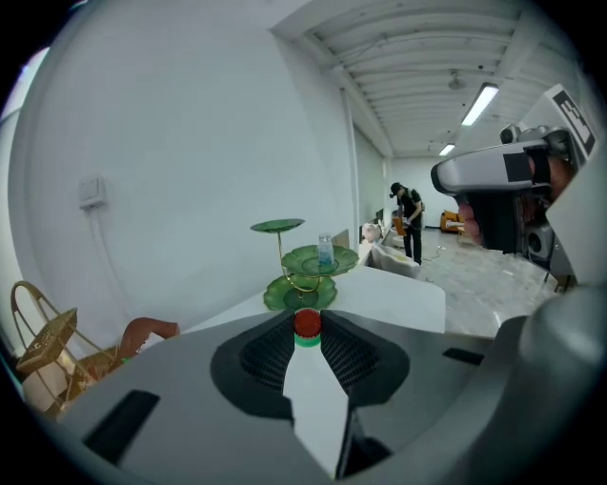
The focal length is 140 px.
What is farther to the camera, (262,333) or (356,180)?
(356,180)

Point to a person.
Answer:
(411, 220)

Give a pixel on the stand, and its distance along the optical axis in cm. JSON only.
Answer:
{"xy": [306, 275], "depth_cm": 31.5}

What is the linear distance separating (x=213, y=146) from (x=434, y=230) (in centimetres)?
617.8

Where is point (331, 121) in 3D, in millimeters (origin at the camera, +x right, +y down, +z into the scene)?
(256, -1141, 1100)

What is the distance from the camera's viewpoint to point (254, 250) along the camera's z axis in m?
0.684

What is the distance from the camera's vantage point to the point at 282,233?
81.4 centimetres

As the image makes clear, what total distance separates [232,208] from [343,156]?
51.57 inches

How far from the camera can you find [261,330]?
0.076 m

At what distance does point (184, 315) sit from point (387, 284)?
0.801 m

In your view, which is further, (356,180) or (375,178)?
(375,178)

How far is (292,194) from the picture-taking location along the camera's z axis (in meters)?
0.838

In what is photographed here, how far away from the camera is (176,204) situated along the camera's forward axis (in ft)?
1.313

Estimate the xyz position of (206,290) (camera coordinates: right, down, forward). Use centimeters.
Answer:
(-39.7, 19.6, 51.2)

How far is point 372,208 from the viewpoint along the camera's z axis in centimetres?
307.5

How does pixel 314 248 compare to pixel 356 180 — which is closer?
pixel 314 248

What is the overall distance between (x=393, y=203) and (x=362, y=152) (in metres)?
2.932

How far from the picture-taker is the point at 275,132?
670mm

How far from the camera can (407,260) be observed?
2.015 metres
